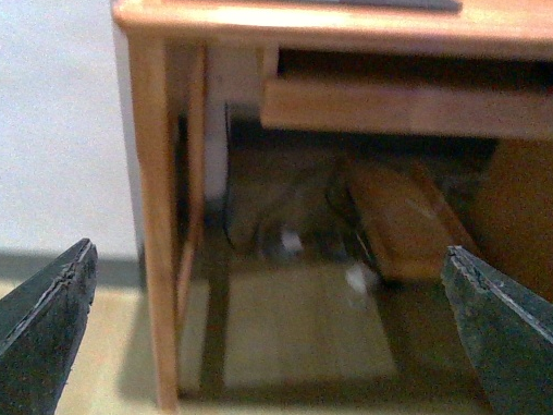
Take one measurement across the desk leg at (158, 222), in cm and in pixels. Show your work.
True size ≈ 3.9 cm
Endpoints: (145, 224), (176, 221)
Apparent size = sqrt((176 - 145)^2 + (224 - 221)^2) = 31 px
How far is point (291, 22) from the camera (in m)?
0.386
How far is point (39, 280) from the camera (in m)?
0.082
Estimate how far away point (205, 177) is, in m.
1.109
